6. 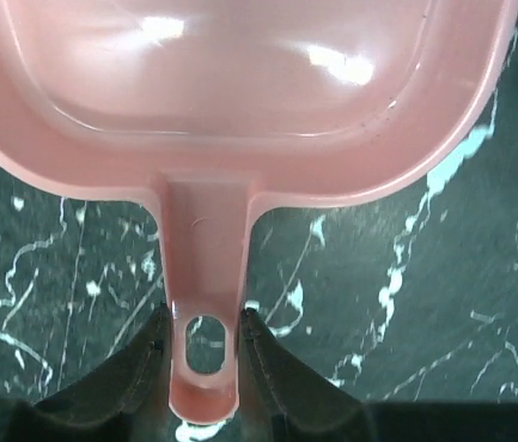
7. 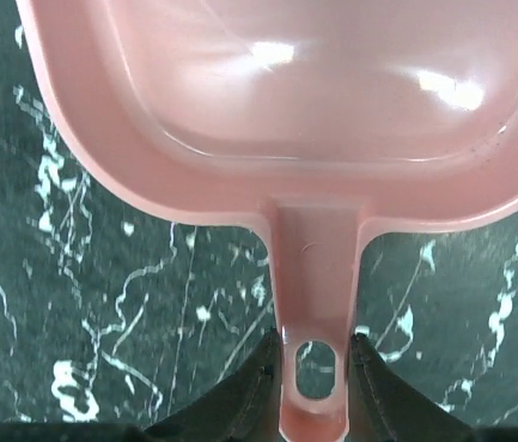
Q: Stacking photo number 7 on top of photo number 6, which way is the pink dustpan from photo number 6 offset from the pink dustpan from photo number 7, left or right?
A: left
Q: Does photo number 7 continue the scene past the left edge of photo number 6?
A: yes
